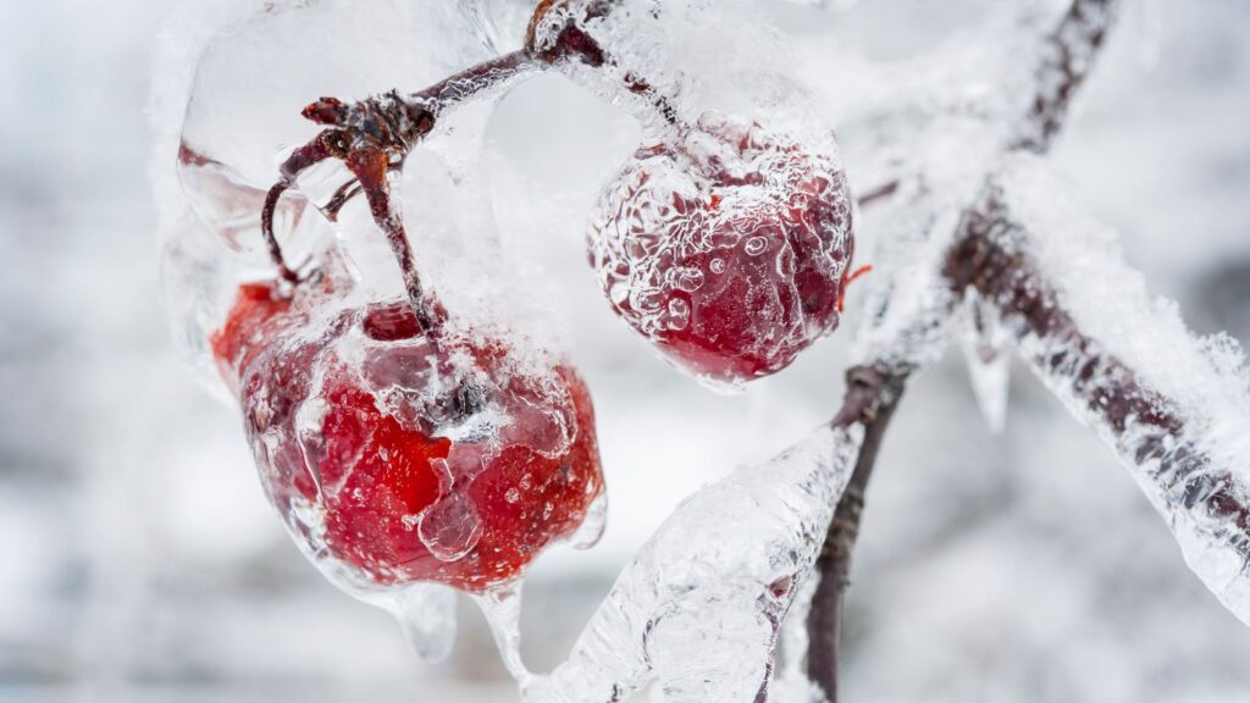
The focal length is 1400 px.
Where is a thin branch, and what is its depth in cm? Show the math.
Position in the image: (845, 524)
Endpoints: (816, 682), (878, 369)
Size in pixels = √((878 − 816)² + (682 − 369)²) = 319 px
True size ≈ 1.9 cm
Depth = focal length × true size / size in pixels = 1400 × 1.9 / 319 = 8.3 cm
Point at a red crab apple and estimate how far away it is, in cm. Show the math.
Position in the image: (408, 439)
Endpoints: (213, 346), (580, 521)
Size in pixels = √((580 − 213)² + (521 − 346)²) = 407 px
True size ≈ 2.1 cm
Depth = focal length × true size / size in pixels = 1400 × 2.1 / 407 = 7.2 cm
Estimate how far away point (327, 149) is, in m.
0.06
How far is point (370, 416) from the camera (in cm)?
7.0
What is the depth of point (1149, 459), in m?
0.08
